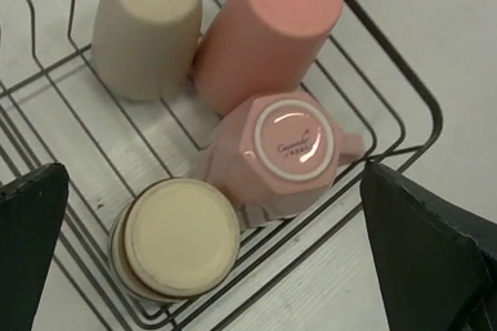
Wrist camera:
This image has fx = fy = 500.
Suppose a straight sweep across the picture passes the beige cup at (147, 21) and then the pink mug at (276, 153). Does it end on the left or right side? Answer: right
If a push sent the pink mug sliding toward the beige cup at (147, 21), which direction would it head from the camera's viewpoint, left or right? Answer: left
